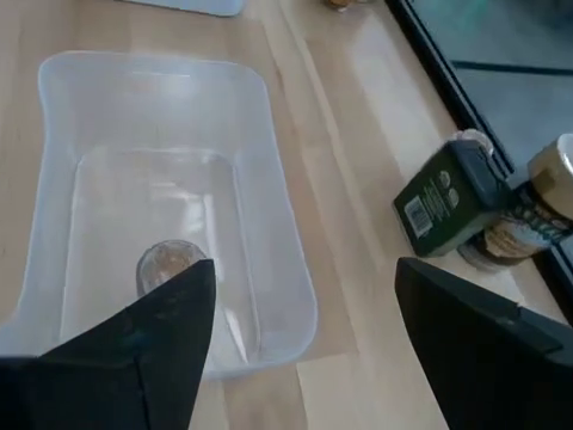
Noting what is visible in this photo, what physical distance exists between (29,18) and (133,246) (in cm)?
25.8

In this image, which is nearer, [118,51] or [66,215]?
[66,215]

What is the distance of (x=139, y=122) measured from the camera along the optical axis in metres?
0.286

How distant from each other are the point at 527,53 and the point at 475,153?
2905 mm

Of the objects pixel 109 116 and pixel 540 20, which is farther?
pixel 540 20

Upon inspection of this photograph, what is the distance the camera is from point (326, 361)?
0.259 meters

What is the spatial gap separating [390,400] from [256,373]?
0.091 m

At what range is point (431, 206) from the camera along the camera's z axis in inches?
11.99

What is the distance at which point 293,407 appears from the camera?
0.238 meters

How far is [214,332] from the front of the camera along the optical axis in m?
0.247

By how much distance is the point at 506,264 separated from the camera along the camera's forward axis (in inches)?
12.52

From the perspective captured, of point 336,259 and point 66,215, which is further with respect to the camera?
point 336,259

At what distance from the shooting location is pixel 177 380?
7.7 centimetres

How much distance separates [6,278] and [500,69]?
2.766 metres

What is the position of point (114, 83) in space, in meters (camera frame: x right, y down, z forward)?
(-0.115, -0.088, 0.254)

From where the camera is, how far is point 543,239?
0.930 ft

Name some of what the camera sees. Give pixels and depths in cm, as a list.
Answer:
- dark packet (442, 209): 29.4 cm
- tan-topped jar (565, 190): 25.4 cm

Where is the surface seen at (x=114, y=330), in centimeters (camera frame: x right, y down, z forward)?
(-3.0, 2.0, 6.5)
